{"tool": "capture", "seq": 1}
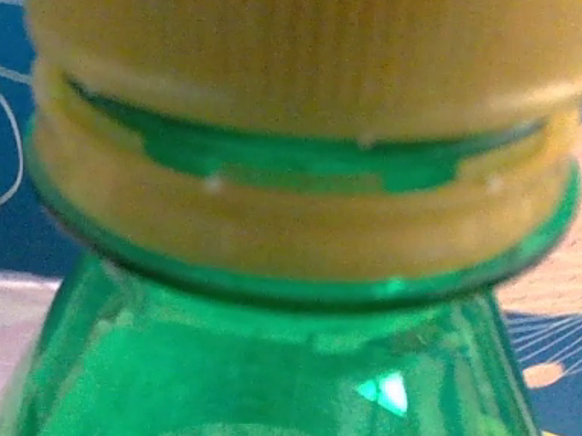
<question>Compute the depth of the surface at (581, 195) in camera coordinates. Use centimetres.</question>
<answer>Its depth is about 33 cm.</answer>
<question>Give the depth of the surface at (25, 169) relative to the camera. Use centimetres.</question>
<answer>28 cm from the camera.</answer>
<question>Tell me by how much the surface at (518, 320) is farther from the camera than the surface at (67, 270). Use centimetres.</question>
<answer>The surface at (518, 320) is 7 cm farther back.</answer>
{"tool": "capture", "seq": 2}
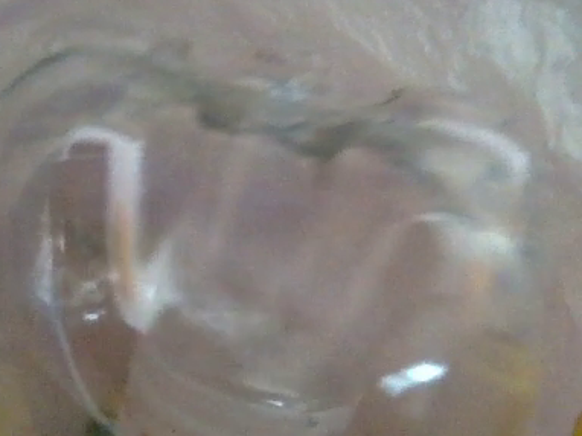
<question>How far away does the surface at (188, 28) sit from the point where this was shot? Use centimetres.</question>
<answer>Maybe 13 cm.</answer>
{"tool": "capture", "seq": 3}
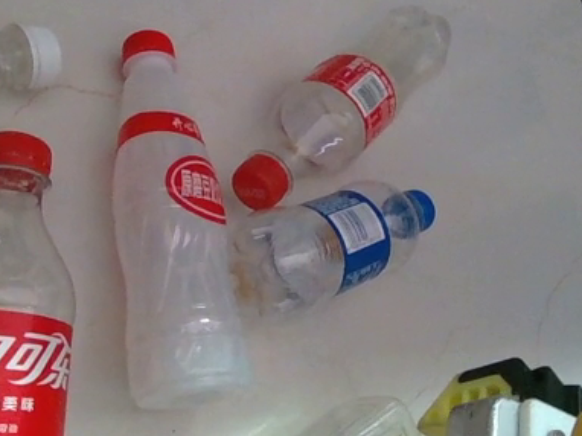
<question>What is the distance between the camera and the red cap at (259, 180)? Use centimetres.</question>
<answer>Maybe 33 cm.</answer>
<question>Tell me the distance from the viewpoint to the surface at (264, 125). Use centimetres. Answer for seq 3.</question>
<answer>I'd estimate 40 cm.</answer>
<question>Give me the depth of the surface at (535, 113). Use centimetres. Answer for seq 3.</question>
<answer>64 cm.</answer>
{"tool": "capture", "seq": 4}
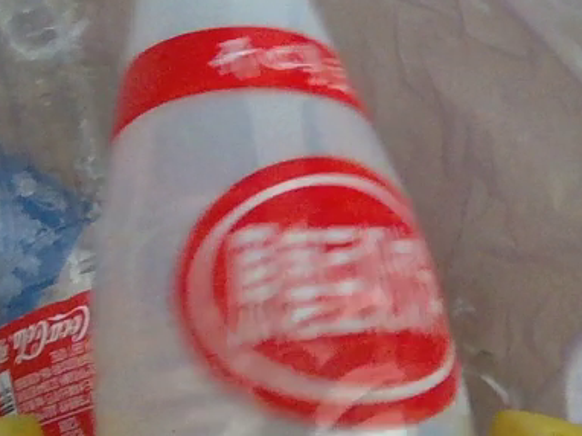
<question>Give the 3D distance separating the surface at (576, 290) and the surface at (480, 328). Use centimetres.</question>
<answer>Approximately 4 cm.</answer>
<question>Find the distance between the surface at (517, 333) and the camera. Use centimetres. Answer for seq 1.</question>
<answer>41 cm or so.</answer>
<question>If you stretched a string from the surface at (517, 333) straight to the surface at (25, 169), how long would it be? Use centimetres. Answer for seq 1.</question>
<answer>~32 cm</answer>
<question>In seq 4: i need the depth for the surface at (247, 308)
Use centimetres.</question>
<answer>That's 7 cm.</answer>
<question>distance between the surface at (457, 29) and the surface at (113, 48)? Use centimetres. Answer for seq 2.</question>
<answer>Looks like 8 cm.</answer>
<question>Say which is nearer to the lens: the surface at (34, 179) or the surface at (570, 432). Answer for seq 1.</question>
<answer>It's the surface at (34, 179).</answer>
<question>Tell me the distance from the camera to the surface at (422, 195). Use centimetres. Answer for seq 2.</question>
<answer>Somewhere near 14 cm.</answer>
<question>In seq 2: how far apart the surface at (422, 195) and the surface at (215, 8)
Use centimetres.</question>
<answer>It comes to 6 cm.</answer>
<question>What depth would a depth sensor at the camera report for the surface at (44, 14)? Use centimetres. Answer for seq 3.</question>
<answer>Maybe 33 cm.</answer>
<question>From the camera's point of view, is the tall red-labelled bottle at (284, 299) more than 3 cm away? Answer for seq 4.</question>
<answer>yes</answer>
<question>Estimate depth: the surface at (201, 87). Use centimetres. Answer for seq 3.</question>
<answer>38 cm from the camera.</answer>
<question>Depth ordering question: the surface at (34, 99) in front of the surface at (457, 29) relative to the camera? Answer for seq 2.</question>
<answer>no</answer>
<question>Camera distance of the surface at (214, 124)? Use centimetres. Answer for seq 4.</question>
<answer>Depth: 8 cm.</answer>
